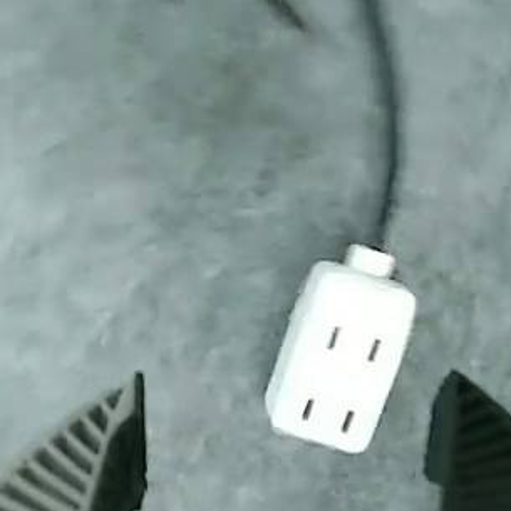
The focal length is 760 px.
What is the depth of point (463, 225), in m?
0.208
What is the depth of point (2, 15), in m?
0.201
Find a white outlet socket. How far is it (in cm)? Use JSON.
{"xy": [342, 356], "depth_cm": 19.4}
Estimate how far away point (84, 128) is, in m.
0.208
